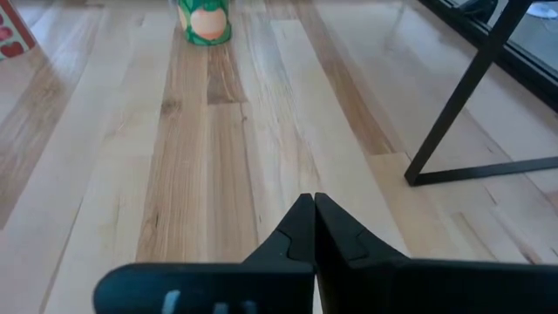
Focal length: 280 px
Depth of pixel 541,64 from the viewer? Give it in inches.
12.7 in
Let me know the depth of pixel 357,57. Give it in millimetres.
351 mm
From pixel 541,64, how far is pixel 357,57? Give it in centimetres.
21.1 cm
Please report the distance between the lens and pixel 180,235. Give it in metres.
0.187 m
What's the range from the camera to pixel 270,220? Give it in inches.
7.8 in
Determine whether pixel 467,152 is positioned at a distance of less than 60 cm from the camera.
yes
